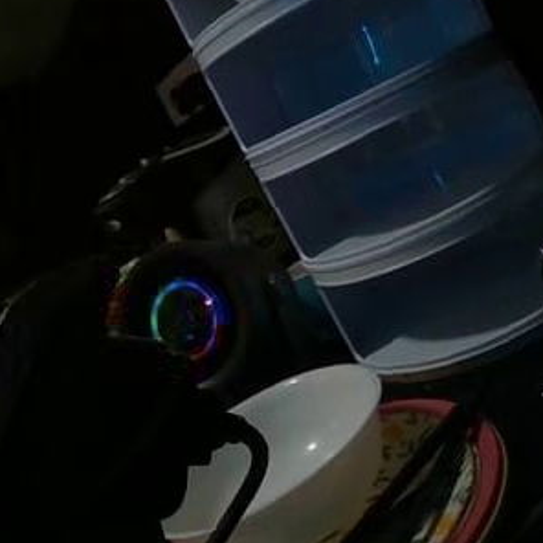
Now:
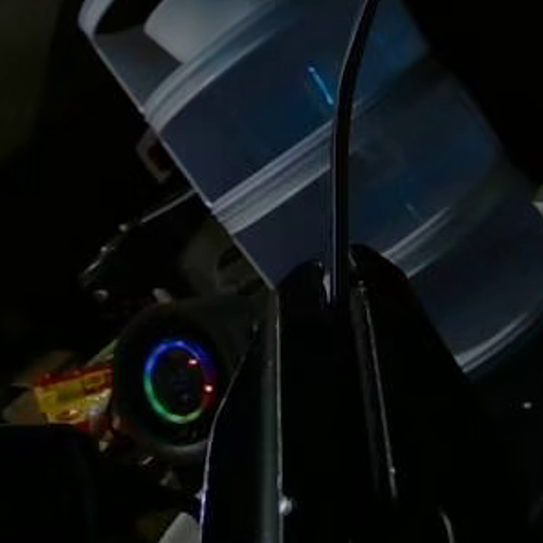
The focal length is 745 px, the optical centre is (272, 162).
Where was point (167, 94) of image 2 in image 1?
[219, 32]
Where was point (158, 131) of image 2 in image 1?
[203, 68]
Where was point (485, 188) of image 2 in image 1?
[528, 173]
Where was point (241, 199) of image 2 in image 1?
[277, 148]
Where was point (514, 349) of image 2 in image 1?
[534, 337]
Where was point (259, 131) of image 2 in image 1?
[308, 82]
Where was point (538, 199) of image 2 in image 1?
out of view
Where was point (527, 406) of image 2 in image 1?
out of view
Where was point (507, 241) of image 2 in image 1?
[541, 230]
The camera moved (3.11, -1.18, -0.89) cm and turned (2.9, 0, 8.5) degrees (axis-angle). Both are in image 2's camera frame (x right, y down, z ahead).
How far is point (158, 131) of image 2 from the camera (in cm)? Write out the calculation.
In image 1: (203, 68)
Lens distortion: small
Corrected for the turn = (203, 68) rotated by (-2.9, 0, -8.5) degrees = (193, 117)
Disparity in x = 193 - 158 = 35 px
Pixels from centre = 193 - 272 = -79 px
Depth = (focal length · move right - pixels from centre · move ahead) / disparity = (745 · 3.11 - (-79) · (-0.89)) / 35 = (2316.95 - 70.31) / 35 = 2246.64 / 35 = 64.2 cm
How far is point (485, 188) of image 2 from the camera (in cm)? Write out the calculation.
In image 1: (528, 173)
Lens distortion: small
Corrected for the turn = (528, 173) rotated by (-2.9, 0, -8.5) degrees = (530, 173)
Disparity in x = 530 - 485 = 45 px
Pixels from centre = 530 - 272 = 258 px
Depth = (focal length · move right - pixels from centre · move ahead) / disparity = (745 · 3.11 - 258 · (-0.89)) / 45 = (2316.95 - (-229.62)) / 45 = 2546.57 / 45 = 56.6 cm
